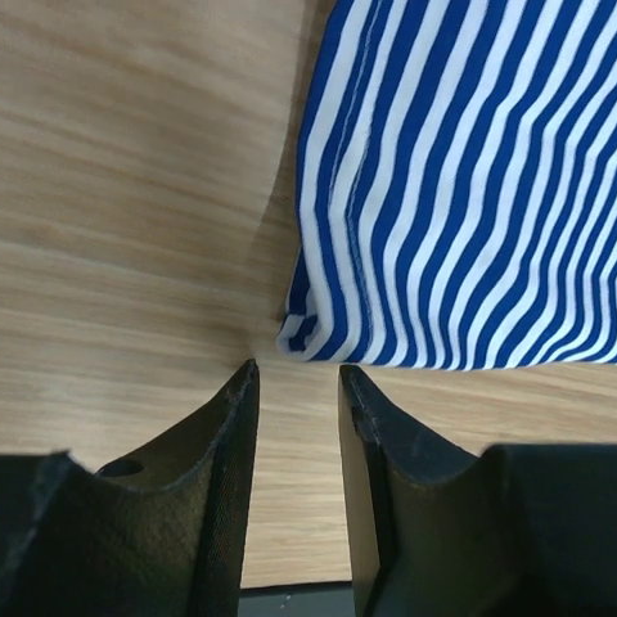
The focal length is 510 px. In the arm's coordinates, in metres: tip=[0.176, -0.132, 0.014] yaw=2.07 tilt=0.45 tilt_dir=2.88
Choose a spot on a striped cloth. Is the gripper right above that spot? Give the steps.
Striped cloth: pixel (509, 176)
Where the gripper would land: (294, 361)
Gap right in the picture ≈ 0.063 m
Gap up in the picture ≈ 0.052 m
Picture right, in the arm's axes = (cos(yaw), sin(yaw)) = (cos(2.07), sin(2.07)) = (-0.479, 0.878)
Picture up, in the arm's axes = (-sin(yaw), cos(yaw)) = (-0.878, -0.479)
Move = gap right × picture right + gap up × picture up = 0.063 × (-0.479, 0.878) + 0.052 × (-0.878, -0.479) = (-0.076, 0.030) m
Target = tip + move = (0.176, -0.132) + (-0.076, 0.030) = (0.100, -0.102) m
Distance to move = √((-0.076)² + 0.030²) = 0.082 m
Lined up (within 0.02 m)? 0.082 ≥ 0.02, so no
